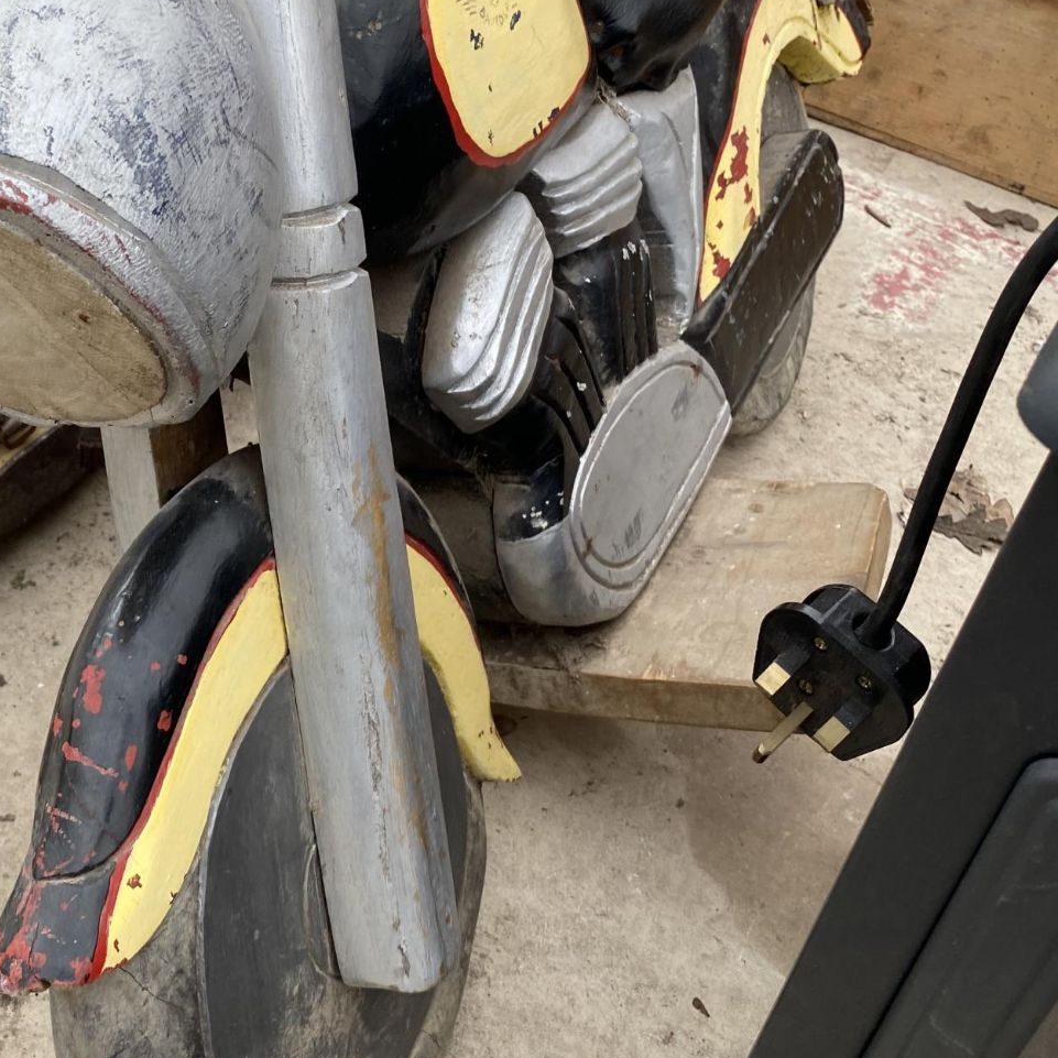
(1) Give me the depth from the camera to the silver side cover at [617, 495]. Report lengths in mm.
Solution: 1034 mm
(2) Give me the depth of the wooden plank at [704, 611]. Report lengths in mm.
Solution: 1077 mm
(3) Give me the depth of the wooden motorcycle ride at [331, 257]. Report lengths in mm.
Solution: 758 mm
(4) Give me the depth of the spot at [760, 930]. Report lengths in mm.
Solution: 1093 mm
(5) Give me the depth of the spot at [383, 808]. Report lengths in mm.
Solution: 829 mm
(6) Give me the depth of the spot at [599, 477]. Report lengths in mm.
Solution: 1015 mm
